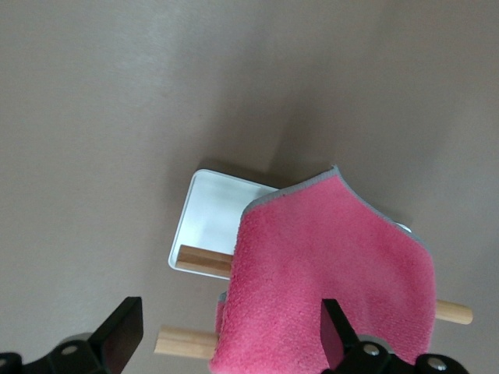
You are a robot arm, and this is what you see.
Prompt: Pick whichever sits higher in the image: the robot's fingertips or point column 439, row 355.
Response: The robot's fingertips.

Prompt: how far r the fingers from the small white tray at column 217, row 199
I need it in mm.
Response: About 130 millimeters.

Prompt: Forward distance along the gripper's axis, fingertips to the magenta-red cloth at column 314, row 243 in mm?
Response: About 57 millimeters.

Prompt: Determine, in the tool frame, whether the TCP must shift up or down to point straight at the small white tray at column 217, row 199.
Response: Up.

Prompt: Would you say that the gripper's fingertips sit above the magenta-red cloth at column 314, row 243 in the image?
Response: No.

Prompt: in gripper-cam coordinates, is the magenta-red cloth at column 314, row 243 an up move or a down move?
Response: Up.

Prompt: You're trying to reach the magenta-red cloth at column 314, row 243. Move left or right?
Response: Right.

